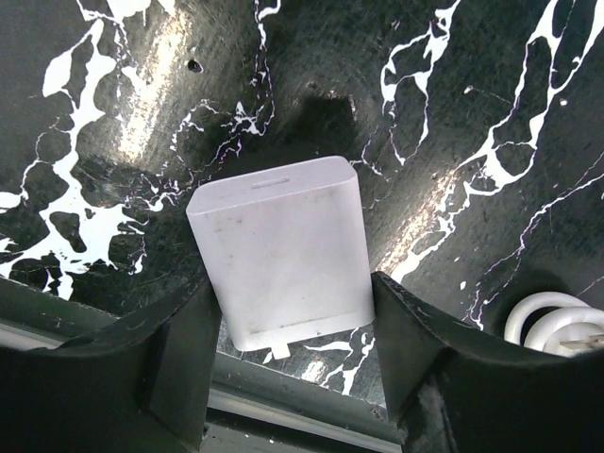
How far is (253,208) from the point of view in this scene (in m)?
0.109

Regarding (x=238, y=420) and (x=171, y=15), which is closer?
(x=171, y=15)

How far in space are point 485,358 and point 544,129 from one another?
0.117 meters

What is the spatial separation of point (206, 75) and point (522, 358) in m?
0.116

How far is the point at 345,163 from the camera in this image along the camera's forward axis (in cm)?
11.8

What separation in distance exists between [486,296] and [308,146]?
11.2cm

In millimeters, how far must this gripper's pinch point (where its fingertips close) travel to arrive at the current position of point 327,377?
66

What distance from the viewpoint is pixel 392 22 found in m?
0.120

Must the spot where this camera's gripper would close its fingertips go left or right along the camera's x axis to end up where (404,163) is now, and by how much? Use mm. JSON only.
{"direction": "right", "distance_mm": 41}

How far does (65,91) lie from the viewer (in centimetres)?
11.7

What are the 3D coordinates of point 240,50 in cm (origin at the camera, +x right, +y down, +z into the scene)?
(-2.0, -5.8, 11.8)

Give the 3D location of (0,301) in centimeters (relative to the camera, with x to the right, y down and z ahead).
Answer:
(-12.3, 2.9, 14.8)

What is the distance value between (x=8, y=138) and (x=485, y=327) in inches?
8.40

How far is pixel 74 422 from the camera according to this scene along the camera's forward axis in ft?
0.183

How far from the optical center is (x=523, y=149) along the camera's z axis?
0.144 meters

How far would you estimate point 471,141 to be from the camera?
0.140 m

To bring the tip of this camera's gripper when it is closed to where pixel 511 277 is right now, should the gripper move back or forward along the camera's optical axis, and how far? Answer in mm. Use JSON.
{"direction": "forward", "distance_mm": 21}

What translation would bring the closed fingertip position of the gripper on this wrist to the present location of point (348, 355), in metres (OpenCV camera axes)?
(0.024, 0.042, 0.030)

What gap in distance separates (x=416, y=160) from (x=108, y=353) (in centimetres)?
12.0

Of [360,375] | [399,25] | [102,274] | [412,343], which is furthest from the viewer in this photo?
[360,375]

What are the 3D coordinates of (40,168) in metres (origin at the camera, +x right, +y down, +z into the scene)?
(-0.091, -0.021, 0.126)

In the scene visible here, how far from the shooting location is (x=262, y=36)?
11.7 centimetres

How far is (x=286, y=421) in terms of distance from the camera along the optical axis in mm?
199

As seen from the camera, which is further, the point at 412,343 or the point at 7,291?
the point at 7,291

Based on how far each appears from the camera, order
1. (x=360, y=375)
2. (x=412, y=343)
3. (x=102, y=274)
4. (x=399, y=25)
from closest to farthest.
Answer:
1. (x=412, y=343)
2. (x=399, y=25)
3. (x=102, y=274)
4. (x=360, y=375)

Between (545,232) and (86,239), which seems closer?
(86,239)

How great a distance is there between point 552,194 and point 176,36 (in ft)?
0.516
